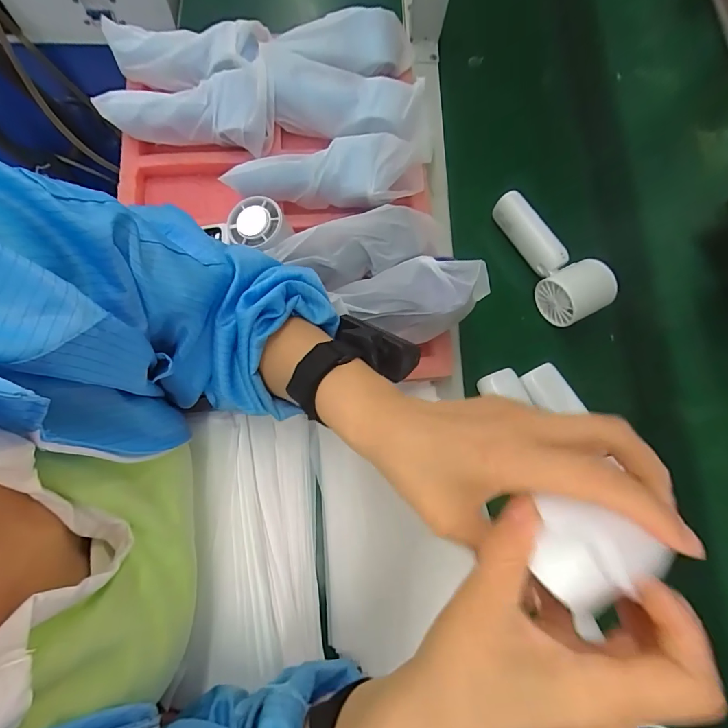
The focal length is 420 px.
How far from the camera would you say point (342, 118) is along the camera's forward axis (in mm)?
440

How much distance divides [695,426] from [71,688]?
2.320ft

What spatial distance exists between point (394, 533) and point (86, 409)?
0.275 meters

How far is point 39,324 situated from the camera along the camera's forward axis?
6.74 inches

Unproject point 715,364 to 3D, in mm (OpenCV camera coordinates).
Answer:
(449, -1, 571)

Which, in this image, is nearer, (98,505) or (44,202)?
(44,202)

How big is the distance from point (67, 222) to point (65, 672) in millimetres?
217

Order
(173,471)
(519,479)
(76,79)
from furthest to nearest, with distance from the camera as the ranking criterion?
(76,79), (173,471), (519,479)

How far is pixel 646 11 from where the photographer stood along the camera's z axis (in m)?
0.759

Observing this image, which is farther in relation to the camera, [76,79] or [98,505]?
[76,79]

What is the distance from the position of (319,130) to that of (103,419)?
386 millimetres

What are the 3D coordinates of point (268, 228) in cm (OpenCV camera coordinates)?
(-9.0, -12.6, 37.6)

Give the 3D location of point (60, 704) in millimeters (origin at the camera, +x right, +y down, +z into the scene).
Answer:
(-143, 159, 189)

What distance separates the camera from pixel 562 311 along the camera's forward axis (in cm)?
44.4

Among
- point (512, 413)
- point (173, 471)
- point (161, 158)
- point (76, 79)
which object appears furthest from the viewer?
point (76, 79)

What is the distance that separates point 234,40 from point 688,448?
75.9cm

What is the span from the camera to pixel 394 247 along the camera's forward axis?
0.390m

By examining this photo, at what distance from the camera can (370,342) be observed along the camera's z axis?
0.307 meters

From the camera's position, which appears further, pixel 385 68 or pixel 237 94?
pixel 385 68

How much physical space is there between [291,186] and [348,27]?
198mm

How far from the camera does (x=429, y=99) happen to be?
43.8 cm

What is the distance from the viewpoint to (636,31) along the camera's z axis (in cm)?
78.6

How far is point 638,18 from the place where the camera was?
77.6 cm
